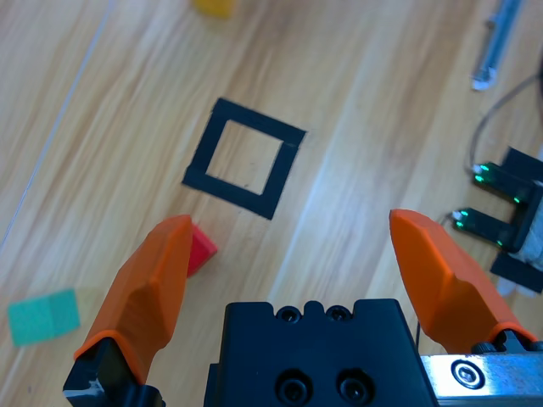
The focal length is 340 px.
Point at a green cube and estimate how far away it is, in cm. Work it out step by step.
Location: (44, 316)
Endpoints: (38, 297), (49, 339)
Apparent span = sqrt((49 - 38)^2 + (339 - 297)^2) = 43 px
True span: about 4.0 cm
Distance from the camera = focal length * true span / apparent span = 340 * 4.0 / 43 = 31.6 cm
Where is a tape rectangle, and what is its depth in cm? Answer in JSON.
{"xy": [243, 158], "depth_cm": 35.4}
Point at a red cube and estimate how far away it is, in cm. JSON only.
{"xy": [199, 251], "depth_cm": 30.8}
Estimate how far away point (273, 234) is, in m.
0.348
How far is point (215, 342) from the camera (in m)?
0.340
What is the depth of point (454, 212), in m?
0.335
